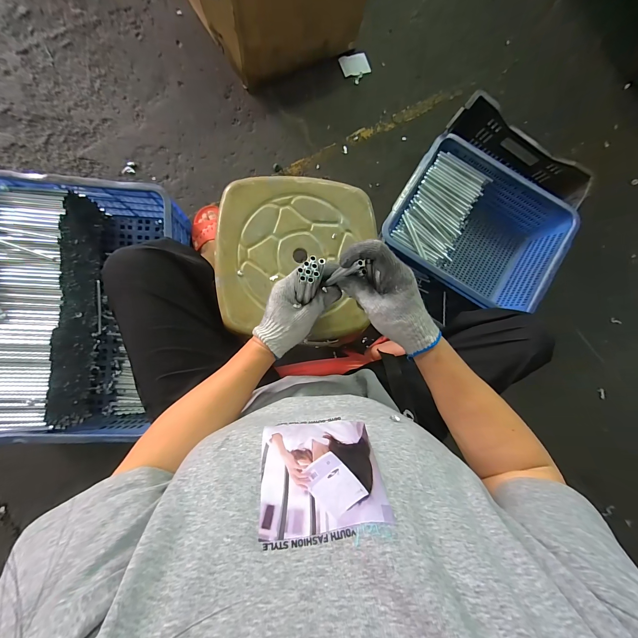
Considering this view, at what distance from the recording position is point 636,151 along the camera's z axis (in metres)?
1.086

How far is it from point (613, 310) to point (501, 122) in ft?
3.374

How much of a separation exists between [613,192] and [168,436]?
5.749 ft

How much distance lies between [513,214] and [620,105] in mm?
799

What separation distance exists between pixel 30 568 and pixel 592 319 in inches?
70.58

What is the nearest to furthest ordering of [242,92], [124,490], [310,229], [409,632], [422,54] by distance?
[409,632], [124,490], [310,229], [242,92], [422,54]

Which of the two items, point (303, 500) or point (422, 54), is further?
point (422, 54)

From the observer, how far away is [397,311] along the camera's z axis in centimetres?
31.0

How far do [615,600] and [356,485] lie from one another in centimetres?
16.0

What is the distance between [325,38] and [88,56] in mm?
708

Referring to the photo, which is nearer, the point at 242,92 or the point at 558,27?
the point at 242,92

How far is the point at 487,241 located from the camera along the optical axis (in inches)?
34.24

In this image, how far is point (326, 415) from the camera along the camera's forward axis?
288 mm

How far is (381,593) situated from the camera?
0.537ft

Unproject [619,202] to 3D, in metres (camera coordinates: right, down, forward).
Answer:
(1.225, -0.476, 1.173)

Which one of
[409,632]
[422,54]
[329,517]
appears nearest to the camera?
[409,632]

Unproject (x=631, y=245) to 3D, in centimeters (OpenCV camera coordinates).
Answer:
(126.0, -29.7, 115.7)

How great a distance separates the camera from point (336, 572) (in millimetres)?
175

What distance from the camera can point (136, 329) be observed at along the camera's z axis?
39.6 cm

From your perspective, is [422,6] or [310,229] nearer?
[310,229]

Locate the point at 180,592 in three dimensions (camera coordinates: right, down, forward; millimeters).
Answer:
(-78, 153, 161)

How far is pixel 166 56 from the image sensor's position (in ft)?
2.860

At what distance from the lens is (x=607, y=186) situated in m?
1.192
